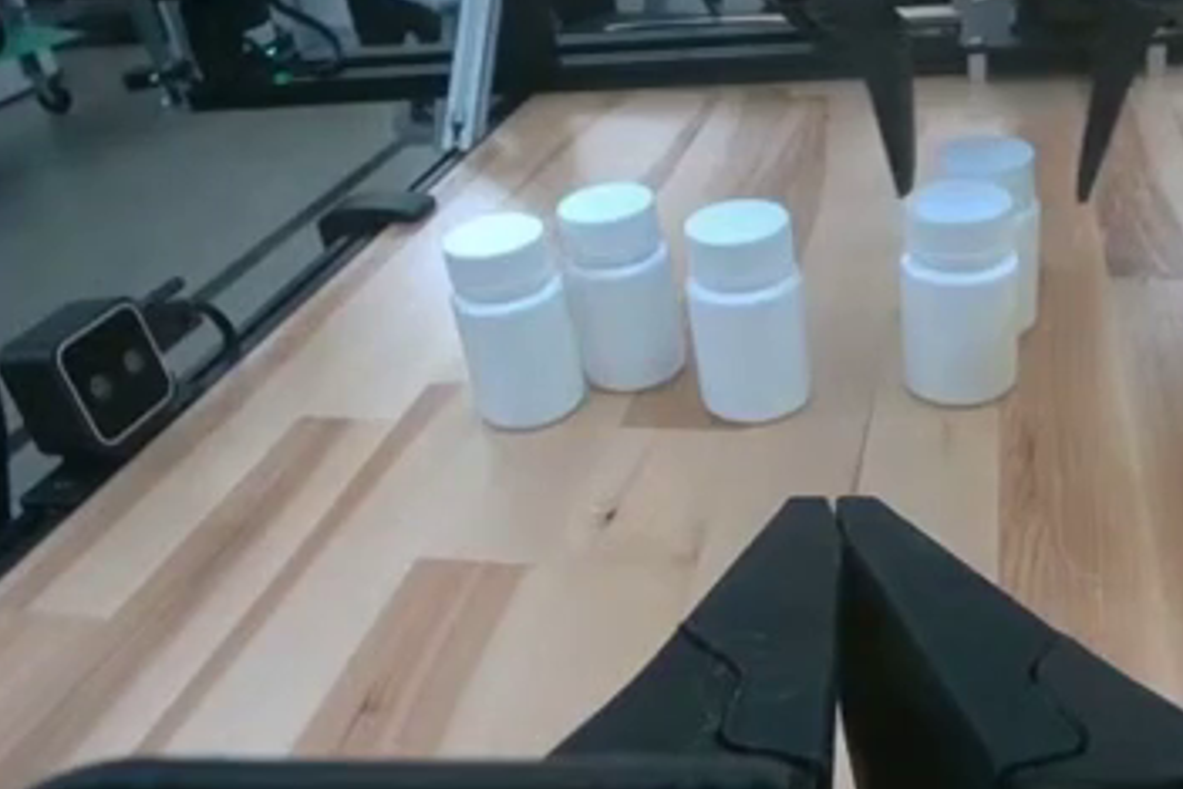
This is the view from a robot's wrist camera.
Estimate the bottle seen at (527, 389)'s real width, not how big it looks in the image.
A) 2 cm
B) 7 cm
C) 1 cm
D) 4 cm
D

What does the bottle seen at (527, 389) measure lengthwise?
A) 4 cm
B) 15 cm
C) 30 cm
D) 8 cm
D

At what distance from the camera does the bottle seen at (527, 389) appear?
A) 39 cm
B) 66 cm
A

